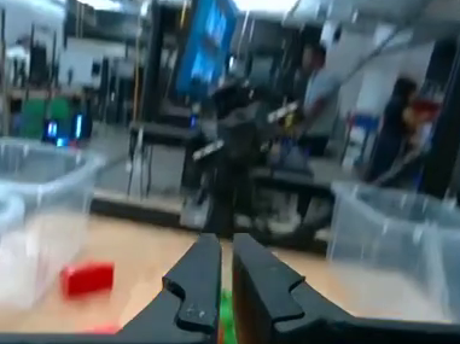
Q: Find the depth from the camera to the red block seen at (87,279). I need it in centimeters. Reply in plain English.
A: The range from the camera to the red block seen at (87,279) is 48.5 cm.
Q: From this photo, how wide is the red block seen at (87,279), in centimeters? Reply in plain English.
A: The red block seen at (87,279) is approximately 3.7 cm in width.
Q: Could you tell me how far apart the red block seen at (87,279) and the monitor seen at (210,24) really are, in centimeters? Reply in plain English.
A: A string stretched from the red block seen at (87,279) to the monitor seen at (210,24) would measure 118.2 cm.
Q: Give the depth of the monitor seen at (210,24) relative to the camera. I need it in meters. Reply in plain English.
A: The range from the camera to the monitor seen at (210,24) is 1.398 m.
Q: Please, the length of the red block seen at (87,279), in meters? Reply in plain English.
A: From one end to the other, the red block seen at (87,279) is roughly 0.065 m.
